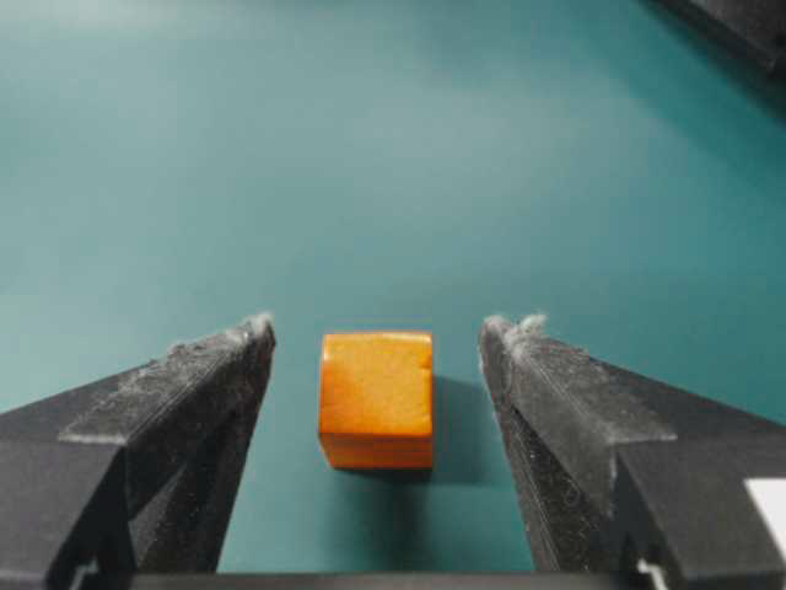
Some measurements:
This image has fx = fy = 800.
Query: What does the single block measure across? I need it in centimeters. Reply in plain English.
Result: Looks like 2.3 cm.
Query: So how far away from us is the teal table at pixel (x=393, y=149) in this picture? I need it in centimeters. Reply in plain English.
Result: Looks like 22.7 cm.
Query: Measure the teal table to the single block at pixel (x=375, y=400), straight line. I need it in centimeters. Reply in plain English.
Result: I'd say 9.3 cm.
